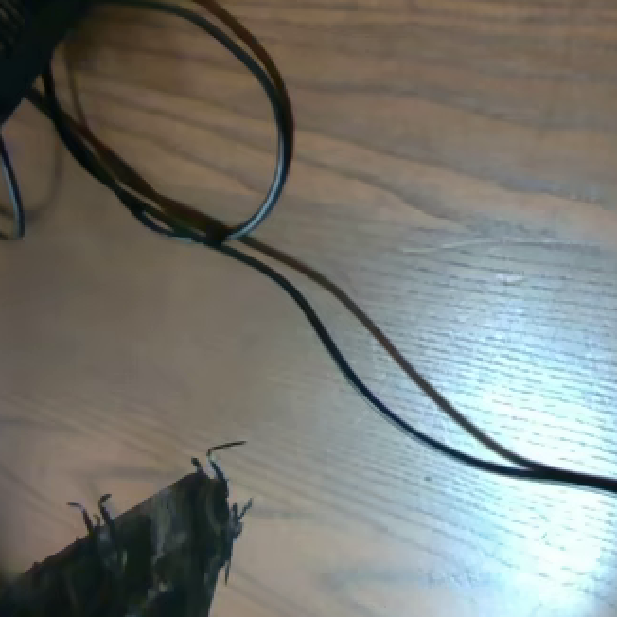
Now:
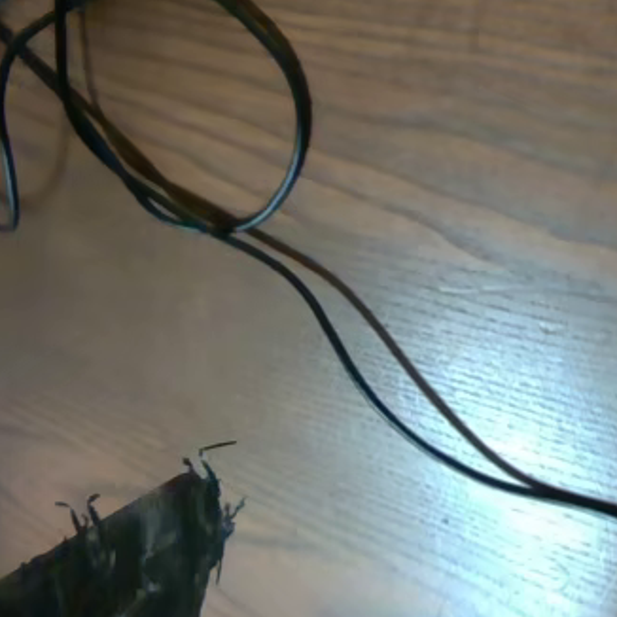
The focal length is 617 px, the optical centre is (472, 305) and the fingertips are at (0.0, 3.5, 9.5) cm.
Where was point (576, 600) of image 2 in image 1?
[558, 548]
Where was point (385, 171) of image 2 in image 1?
[339, 138]
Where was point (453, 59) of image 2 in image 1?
[393, 21]
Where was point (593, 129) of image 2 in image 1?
[533, 78]
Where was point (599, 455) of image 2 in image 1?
[566, 402]
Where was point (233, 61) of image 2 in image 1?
[189, 43]
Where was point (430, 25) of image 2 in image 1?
out of view
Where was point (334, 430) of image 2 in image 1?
[315, 397]
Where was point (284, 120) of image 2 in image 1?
[242, 97]
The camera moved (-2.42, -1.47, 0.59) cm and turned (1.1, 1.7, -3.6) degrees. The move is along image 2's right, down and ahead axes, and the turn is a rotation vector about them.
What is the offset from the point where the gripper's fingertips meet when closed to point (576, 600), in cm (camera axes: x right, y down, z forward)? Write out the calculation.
Match in image 1: (558, 548)
Lens distortion: small
Without the rotation = (558, 548) rotated by (-1.1, -1.7, 3.6) degrees = (524, 565)
Disparity in x = 524 - 576 = -52 px
Pixels from centre = 524 - 472 = 52 px
Depth = (focal length * move right - pixels from centre * move ahead) / disparity = (617 * (-2.42) - 52 * 0.59) / (-52) = (-1493.14 - 30.68) / (-52) = -1523.82 / (-52) = 29.3 cm
Right of the camera = (x - centre x) * depth / focal length = (576 - 472) * 29.3 / 617 = 4.9 cm
Down from the camera = (y - centre y) * depth / focal length = (600 - 305) * 29.3 / 617 = 14.0 cm
Offset = (right, down, depth) - fingertips = (4.9, 14.0, 29.3) - (0.0, 3.5, 9.5) = (4.9, 10.5, 19.8) cm
Between the fingers? no
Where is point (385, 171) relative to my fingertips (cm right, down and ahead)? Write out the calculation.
Match in image 1: (339, 138)
Lens distortion: small
Without the rotation = (339, 138) rotated by (-1.1, -1.7, 3.6) degrees = (331, 141)
Disparity in x = 331 - 385 = -54 px
Pixels from centre = 331 - 472 = -141 px
Depth = (focal length * move right - pixels from centre * move ahead) / disparity = (617 * (-2.42) - (-141) * 0.59) / (-54) = (-1493.14 - (-83.19)) / (-54) = -1409.95 / (-54) = 26.1 cm
Right of the camera = (x - centre x) * depth / focal length = (385 - 472) * 26.1 / 617 = -3.7 cm
Down from the camera = (y - centre y) * depth / focal length = (171 - 305) * 26.1 / 617 = -5.7 cm
Offset = (right, down, depth) - fingertips = (-3.7, -5.7, 26.1) - (0.0, 3.5, 9.5) = (-3.7, -9.2, 16.6) cm
Between the fingers? no
